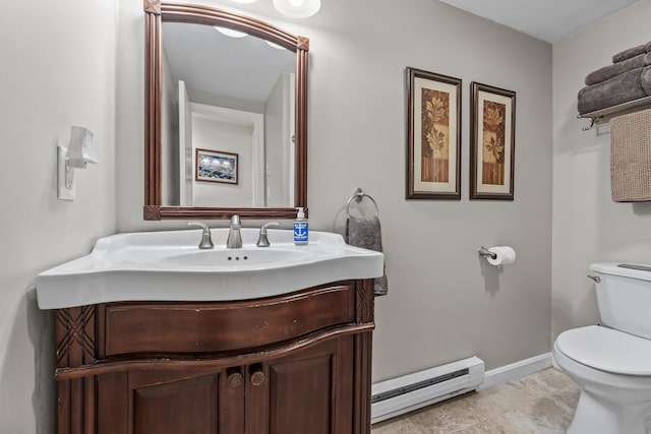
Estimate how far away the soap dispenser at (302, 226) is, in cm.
120.7
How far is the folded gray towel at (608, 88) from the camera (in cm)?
154.3
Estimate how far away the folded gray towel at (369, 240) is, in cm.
134.5
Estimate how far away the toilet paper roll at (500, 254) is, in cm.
168.3
